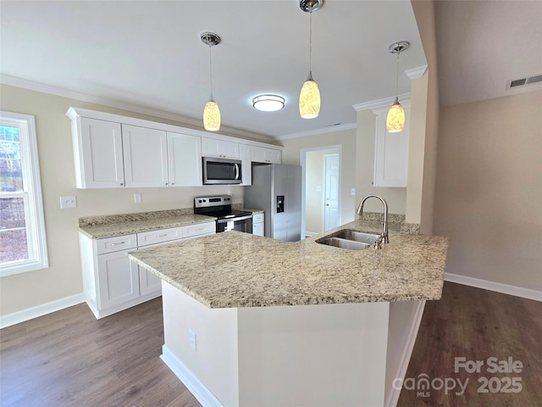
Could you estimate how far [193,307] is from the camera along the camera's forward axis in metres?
1.47

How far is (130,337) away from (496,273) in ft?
14.1

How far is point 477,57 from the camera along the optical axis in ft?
7.69

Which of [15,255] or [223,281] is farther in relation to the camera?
[15,255]

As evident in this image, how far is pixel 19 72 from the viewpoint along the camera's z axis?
2117mm

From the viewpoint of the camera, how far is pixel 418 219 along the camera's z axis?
2.10 m

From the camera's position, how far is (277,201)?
416cm

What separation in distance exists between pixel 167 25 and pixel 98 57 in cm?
81

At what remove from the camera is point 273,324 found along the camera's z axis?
1152 mm

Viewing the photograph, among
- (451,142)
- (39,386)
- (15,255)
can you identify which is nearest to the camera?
(39,386)

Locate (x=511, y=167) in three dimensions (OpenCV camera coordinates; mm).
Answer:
(2934, -438, 2801)

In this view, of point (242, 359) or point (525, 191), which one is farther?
point (525, 191)

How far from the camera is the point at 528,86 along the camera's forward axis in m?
2.58

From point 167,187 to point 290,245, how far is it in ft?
8.13

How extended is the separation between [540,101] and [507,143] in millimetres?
500

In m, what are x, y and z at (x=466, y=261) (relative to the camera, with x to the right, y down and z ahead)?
(2.70, 0.80, 3.18)

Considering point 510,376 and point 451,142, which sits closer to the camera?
point 510,376

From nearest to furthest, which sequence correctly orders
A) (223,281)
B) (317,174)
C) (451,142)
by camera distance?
(223,281) → (451,142) → (317,174)

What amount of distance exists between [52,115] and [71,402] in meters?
2.65

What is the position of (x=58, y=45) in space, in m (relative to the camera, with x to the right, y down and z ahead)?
(-1.58, -1.17, 1.71)

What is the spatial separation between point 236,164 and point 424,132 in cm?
277

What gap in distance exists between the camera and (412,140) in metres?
2.07

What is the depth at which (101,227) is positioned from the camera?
2.65 m
